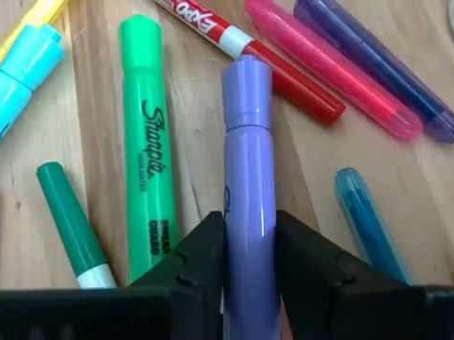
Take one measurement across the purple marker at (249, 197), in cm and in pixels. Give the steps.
True span ≈ 1.5 cm
Edges: (224, 197), (274, 197)
Apparent span = 274 − 224 = 50 px
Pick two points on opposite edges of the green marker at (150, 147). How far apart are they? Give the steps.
True span ≈ 1.6 cm
Edges: (126, 149), (169, 147)
Apparent span = √((169 − 126)² + (149 − 147)²) = 43 px
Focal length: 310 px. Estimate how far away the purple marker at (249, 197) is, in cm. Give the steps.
Distance = focal length × true span / apparent span = 310 × 1.5 / 50 = 9.3 cm
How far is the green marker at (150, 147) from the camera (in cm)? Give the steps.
Distance = focal length × true span / apparent span = 310 × 1.6 / 43 = 11.5 cm
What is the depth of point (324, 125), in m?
0.122
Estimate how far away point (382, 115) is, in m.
0.117
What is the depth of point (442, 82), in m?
0.122
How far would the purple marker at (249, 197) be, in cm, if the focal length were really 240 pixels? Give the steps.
Distance = focal length × true span / apparent span = 240 × 1.5 / 50 = 7.2 cm
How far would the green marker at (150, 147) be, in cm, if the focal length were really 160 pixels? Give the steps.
Distance = focal length × true span / apparent span = 160 × 1.6 / 43 = 6.0 cm
